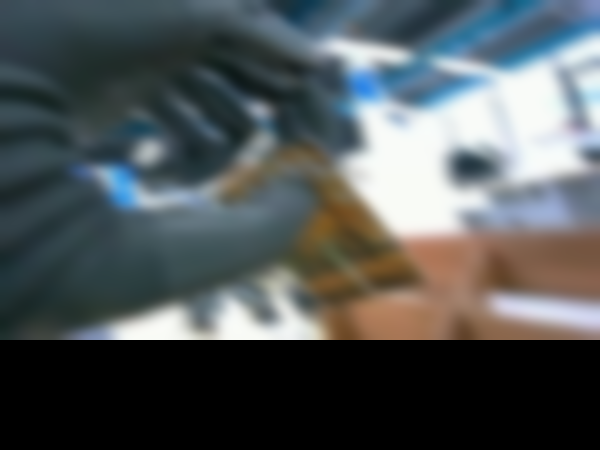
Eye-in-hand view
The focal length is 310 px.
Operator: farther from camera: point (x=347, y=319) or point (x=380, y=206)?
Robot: Point (x=380, y=206)
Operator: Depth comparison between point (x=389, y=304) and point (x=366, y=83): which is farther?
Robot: Point (x=366, y=83)
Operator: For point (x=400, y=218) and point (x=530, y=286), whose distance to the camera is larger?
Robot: Point (x=400, y=218)
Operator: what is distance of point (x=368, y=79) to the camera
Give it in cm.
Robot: 59.0 centimeters
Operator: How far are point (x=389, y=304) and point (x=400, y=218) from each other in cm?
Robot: 32.9 centimeters
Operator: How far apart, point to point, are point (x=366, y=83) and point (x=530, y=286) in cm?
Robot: 48.6 centimeters
